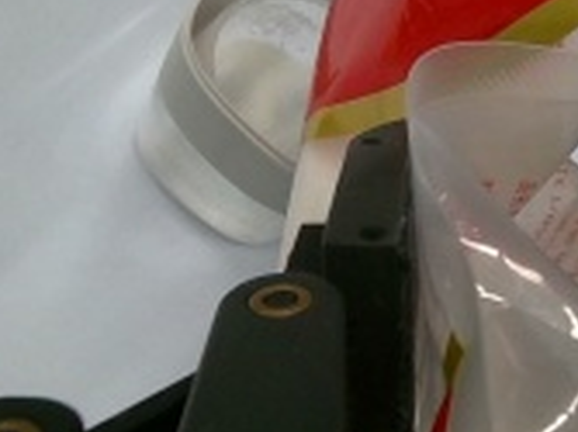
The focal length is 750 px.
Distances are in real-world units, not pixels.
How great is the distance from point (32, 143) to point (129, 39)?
5.4 cm

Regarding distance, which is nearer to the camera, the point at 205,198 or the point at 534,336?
the point at 534,336

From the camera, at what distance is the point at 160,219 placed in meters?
0.296

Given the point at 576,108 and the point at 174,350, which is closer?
the point at 576,108

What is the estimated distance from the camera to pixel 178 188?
295 mm

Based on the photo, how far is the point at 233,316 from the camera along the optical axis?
7.6 cm

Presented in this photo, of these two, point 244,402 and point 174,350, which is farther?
point 174,350

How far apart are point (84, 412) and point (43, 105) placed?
110 mm

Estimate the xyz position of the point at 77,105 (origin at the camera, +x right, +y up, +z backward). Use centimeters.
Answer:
(-7.6, 4.1, -29.5)

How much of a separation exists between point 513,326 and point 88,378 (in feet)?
0.739

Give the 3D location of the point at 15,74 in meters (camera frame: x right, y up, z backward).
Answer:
(-0.096, 0.052, -0.291)

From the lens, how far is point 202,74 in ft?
0.661

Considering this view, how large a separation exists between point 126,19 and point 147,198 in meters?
0.072

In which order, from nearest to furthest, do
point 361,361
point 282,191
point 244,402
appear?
point 244,402, point 361,361, point 282,191

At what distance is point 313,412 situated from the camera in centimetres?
6.2

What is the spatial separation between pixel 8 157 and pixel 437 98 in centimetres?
22.0

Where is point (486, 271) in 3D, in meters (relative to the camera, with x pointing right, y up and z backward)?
(0.022, -0.006, -0.081)

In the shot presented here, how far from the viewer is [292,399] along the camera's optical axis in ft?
0.210

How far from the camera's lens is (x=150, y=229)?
294 mm

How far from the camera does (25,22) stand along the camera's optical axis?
295 millimetres

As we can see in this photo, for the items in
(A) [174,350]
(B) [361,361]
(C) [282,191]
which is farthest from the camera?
(A) [174,350]

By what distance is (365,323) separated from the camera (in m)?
0.083

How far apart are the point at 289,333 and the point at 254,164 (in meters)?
0.144
